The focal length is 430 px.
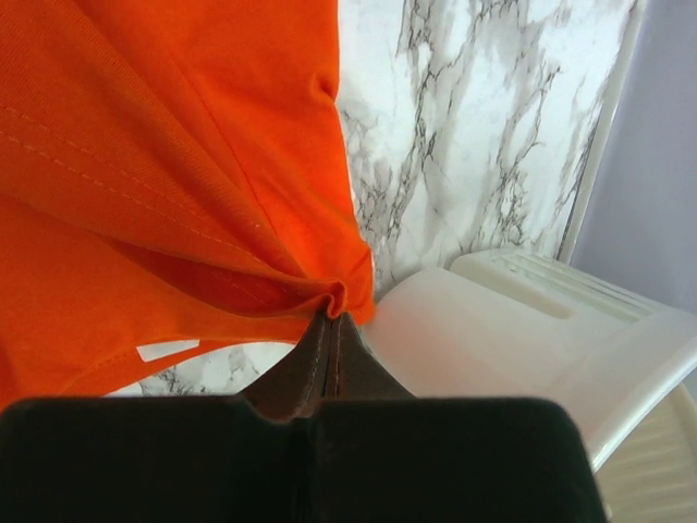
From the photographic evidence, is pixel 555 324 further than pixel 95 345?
Yes

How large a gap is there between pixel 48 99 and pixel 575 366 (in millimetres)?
239

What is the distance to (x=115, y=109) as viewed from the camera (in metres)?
0.147

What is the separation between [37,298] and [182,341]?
0.068m

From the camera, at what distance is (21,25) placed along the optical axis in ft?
0.418

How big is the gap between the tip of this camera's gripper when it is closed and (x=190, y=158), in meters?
0.082

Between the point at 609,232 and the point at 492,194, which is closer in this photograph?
the point at 492,194

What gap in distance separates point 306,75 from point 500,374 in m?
0.169

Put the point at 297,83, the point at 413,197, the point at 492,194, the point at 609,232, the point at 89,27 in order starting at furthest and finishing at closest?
the point at 609,232 > the point at 492,194 > the point at 413,197 > the point at 297,83 > the point at 89,27

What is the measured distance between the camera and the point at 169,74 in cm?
15.3

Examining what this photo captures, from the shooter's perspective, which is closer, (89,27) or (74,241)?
(89,27)

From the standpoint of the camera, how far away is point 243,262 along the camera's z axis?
0.597ft

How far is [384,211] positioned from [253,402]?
0.676ft

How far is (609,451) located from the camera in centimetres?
16.6

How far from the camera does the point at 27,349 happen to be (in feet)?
0.551

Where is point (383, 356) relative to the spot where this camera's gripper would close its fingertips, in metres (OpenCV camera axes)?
(0.026, 0.038, 0.115)

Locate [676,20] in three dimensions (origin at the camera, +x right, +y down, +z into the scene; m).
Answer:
(0.257, -0.193, 0.335)

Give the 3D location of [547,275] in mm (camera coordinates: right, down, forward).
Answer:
(136, 8, 297)

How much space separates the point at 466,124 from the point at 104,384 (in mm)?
250

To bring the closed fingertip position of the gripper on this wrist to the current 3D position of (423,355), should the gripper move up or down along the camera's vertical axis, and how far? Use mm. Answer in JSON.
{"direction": "down", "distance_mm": 33}

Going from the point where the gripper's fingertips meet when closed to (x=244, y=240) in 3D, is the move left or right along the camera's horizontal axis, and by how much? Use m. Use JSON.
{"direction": "left", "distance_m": 0.040}

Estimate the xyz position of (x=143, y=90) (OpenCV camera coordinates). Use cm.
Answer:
(-7.3, -6.1, 14.9)

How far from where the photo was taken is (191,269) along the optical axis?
0.181m

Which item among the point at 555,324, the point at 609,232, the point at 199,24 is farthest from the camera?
the point at 609,232

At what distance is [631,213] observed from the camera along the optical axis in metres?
0.411

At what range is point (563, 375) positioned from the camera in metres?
0.201

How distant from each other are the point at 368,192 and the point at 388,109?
4.7 centimetres
